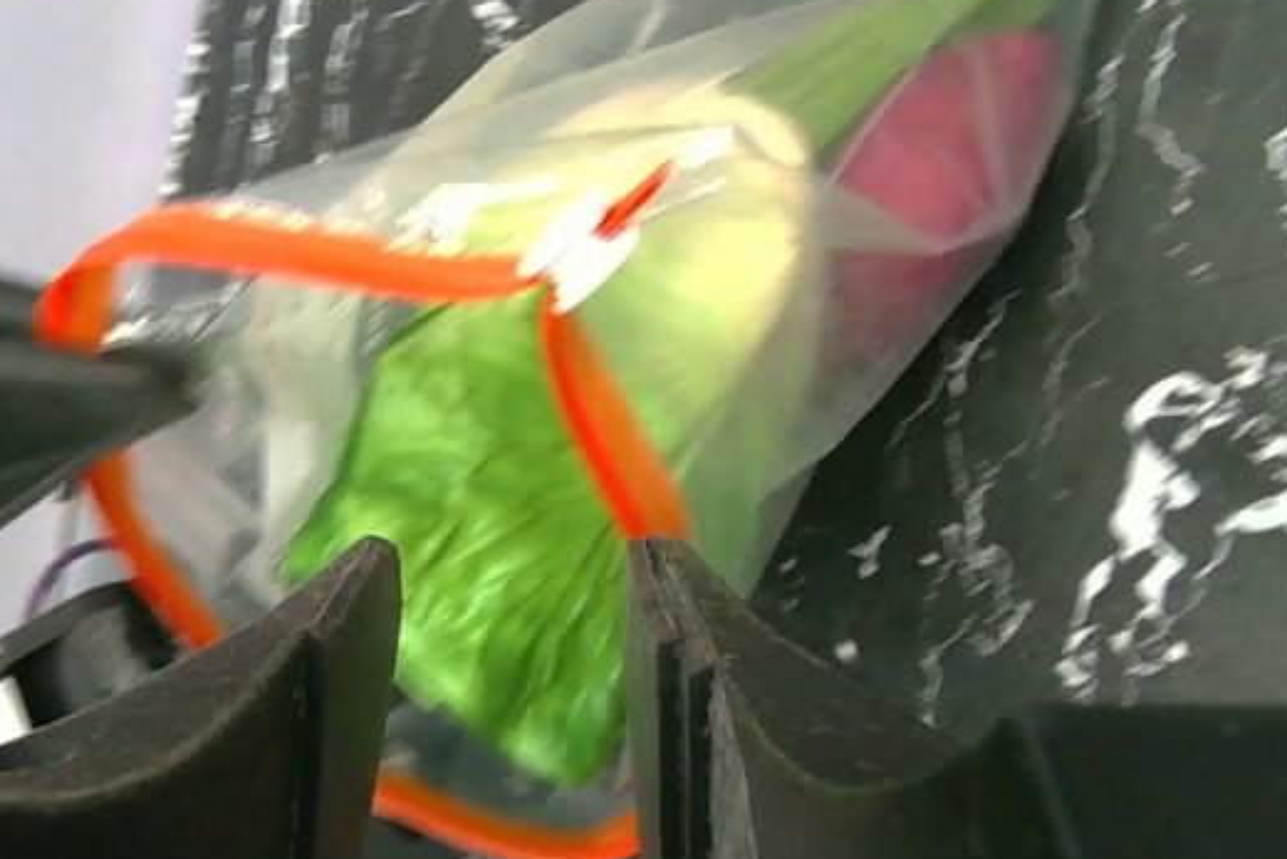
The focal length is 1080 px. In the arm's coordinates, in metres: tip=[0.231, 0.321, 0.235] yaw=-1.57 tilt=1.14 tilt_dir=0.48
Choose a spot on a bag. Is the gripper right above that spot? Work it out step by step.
Bag: at (649, 285)
Where the gripper would land: (1063, 521)
Error right in the image ≈ -0.037 m
Error up in the image ≈ 0.054 m
Image right, in the arm's axes = (cos(yaw), sin(yaw)) = (cos(-1.57), sin(-1.57)) = (0.001, -1.000)
Image up, in the arm's axes = (-sin(yaw), cos(yaw)) = (1.000, 0.001)
Move = error right × image right + error up × image up = -0.037 × (0.001, -1.000) + 0.054 × (1.000, 0.001) = (0.054, 0.037) m
Goal = tip + move = (0.231, 0.321) + (0.054, 0.037) = (0.285, 0.358) m
Length of the move = √(0.054² + 0.037²) = 0.065 m
Lined up (within 0.02 m)? 0.065 ≥ 0.02, so no
